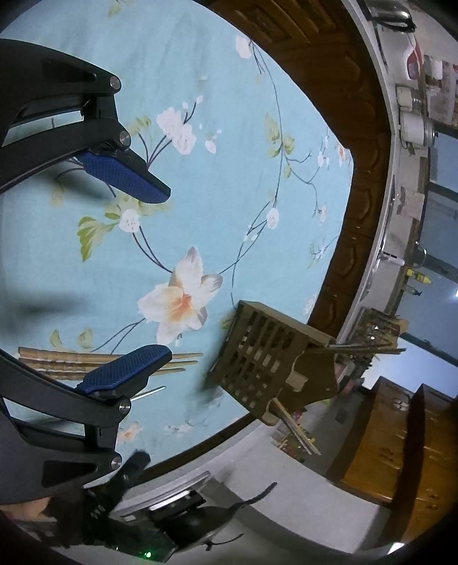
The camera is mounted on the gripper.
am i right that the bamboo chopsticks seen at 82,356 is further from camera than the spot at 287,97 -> nope
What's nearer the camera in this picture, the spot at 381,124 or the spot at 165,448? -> the spot at 165,448
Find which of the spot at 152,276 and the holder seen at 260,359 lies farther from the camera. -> the holder seen at 260,359
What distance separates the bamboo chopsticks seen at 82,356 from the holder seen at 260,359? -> 224 mm
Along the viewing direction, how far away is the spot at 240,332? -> 310 mm
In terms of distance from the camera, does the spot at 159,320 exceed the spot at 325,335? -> nope
